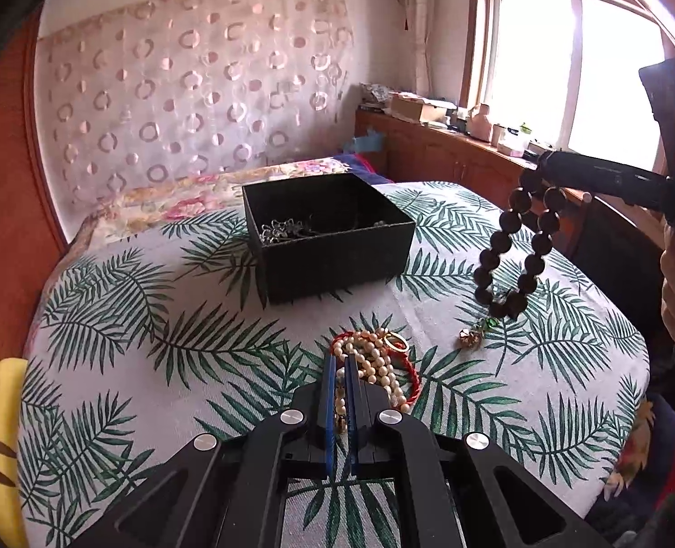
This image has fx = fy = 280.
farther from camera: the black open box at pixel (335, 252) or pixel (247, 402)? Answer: black open box at pixel (335, 252)
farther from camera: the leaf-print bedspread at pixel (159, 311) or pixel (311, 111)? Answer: pixel (311, 111)
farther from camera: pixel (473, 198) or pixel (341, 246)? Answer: pixel (473, 198)
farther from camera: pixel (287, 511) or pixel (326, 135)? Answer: pixel (326, 135)
